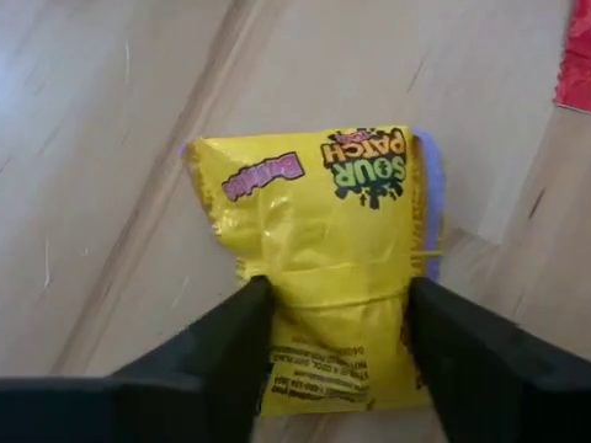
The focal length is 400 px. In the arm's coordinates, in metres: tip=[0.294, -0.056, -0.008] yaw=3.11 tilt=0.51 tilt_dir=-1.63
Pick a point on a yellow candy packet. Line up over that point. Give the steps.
Yellow candy packet: at (319, 277)
Spot straight below the gripper: (340, 294)
Error right in the picture ≈ -0.006 m
Error up in the picture ≈ 0.005 m
Picture right, in the arm's axes = (cos(yaw), sin(yaw)) = (cos(3.11), sin(3.11)) = (-1.000, 0.032)
Picture up, in the arm's axes = (-sin(yaw), cos(yaw)) = (-0.032, -1.000)
Move = error right × picture right + error up × picture up = -0.006 × (-1.000, 0.032) + 0.005 × (-0.032, -1.000) = (0.006, -0.005) m
Target = tip + move = (0.294, -0.056) + (0.006, -0.005) = (0.300, -0.061) m
Length of the move = √(0.006² + (-0.005)²) = 0.008 m
Lined up already (within 0.02 m)? 0.008 < 0.02, so yes
